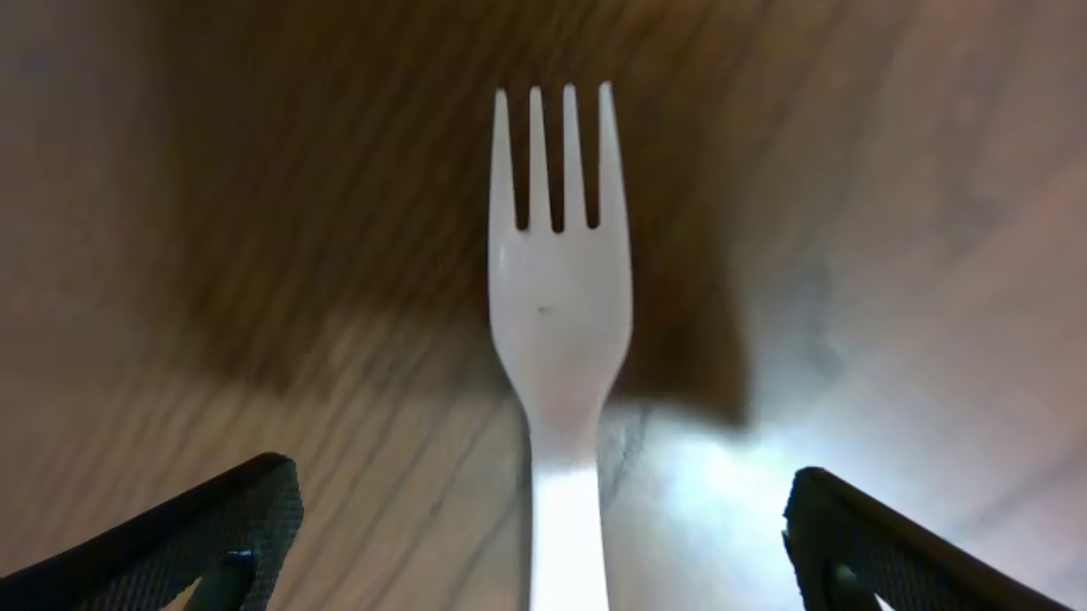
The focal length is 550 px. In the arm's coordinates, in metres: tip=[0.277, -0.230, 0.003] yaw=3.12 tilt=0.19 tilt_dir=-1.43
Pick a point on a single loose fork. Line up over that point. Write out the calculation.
Single loose fork: at (563, 323)
Spot straight below the gripper: (540, 459)
Error right in the picture ≈ 0.003 m
Error up in the picture ≈ 0.029 m
Picture right, in the arm's axes = (cos(yaw), sin(yaw)) = (cos(3.12), sin(3.12)) = (-1.000, 0.022)
Picture up, in the arm's axes = (-sin(yaw), cos(yaw)) = (-0.022, -1.000)
Move = error right × picture right + error up × picture up = 0.003 × (-1.000, 0.022) + 0.029 × (-0.022, -1.000) = (-0.004, -0.029) m
Target = tip + move = (0.277, -0.230) + (-0.004, -0.029) = (0.273, -0.259) m
Length of the move = √((-0.004)² + (-0.029)²) = 0.029 m
Already lined up (within 0.02 m)? 0.029 ≥ 0.02, so no
